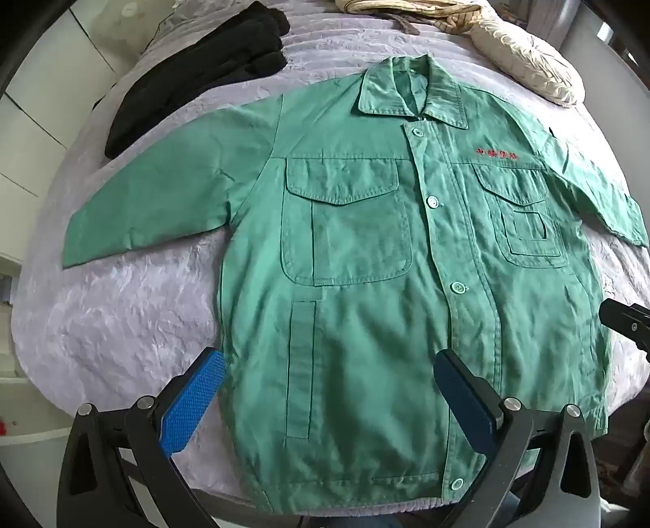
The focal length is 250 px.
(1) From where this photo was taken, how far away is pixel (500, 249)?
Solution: About 208 mm from the camera.
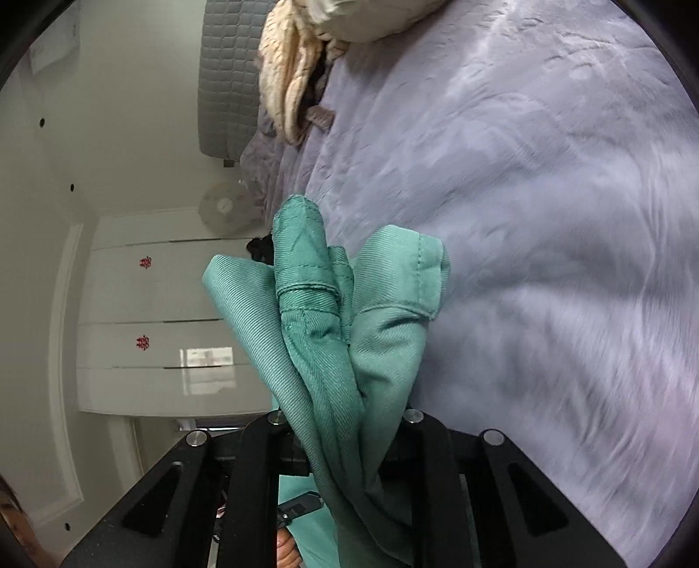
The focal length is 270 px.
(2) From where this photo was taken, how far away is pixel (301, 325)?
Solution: About 83 mm from the camera.
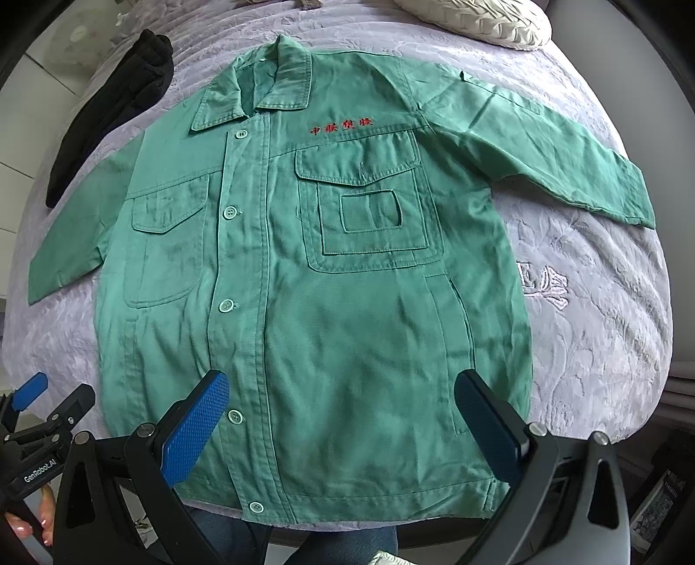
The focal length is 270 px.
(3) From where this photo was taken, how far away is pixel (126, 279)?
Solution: About 275 mm from the camera.
